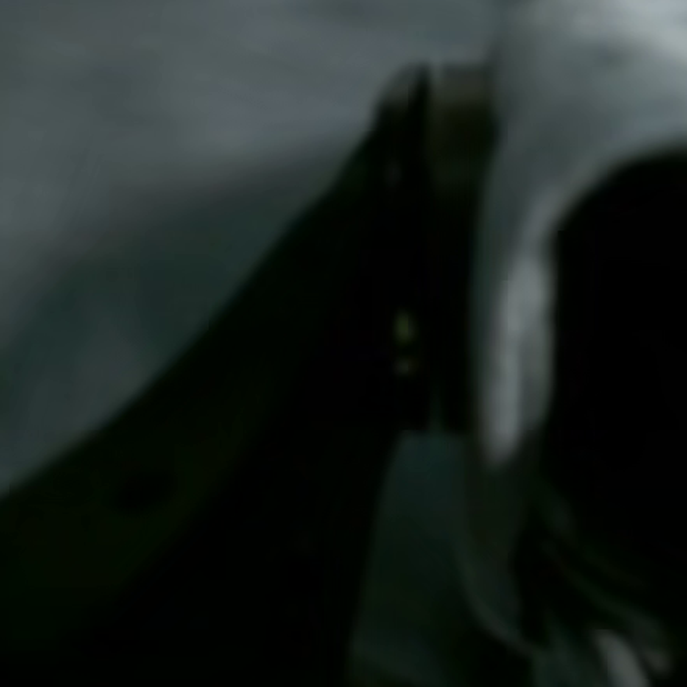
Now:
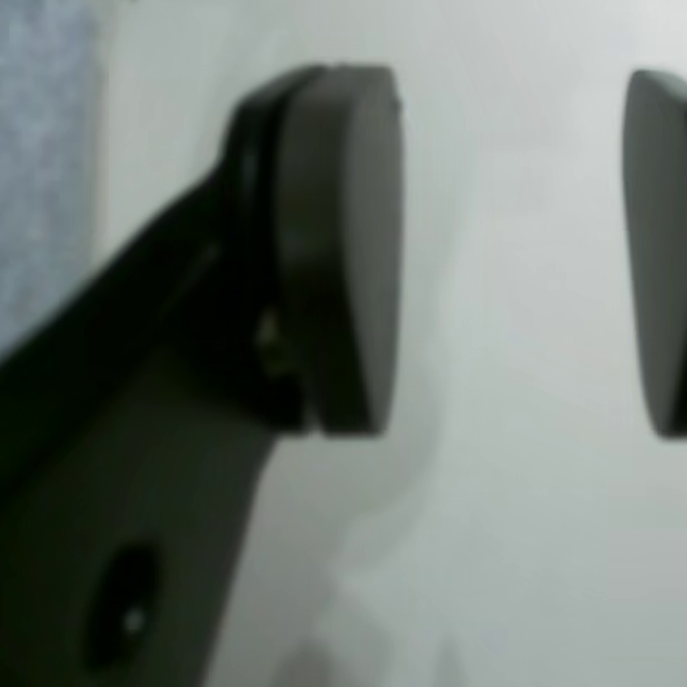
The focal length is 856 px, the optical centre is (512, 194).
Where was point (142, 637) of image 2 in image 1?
on the gripper
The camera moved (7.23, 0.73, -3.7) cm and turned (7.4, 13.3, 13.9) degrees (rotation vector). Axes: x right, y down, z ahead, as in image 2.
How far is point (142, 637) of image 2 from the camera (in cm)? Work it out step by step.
Match in image 1: it moves with the camera, so can't triangulate
Estimated depth ≈ 7.2 cm
